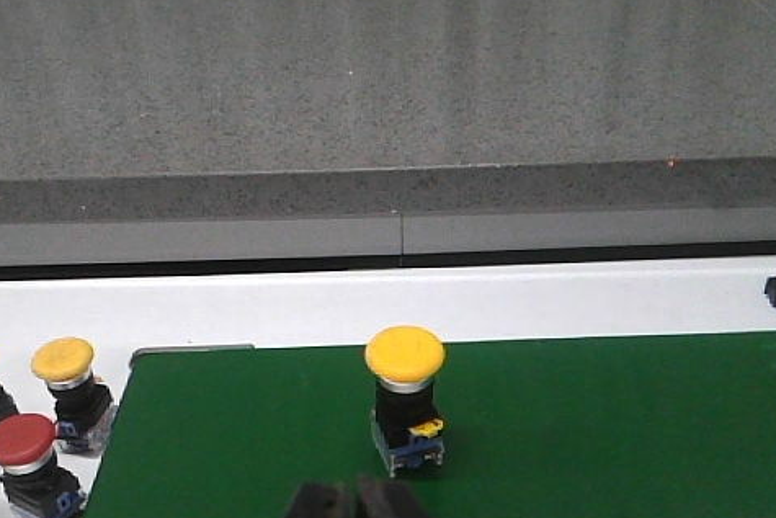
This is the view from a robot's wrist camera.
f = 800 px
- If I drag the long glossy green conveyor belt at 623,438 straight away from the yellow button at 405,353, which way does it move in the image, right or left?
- Right
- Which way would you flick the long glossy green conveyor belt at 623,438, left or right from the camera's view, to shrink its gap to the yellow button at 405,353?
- Left
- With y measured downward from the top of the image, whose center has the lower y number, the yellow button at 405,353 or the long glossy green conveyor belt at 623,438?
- The yellow button
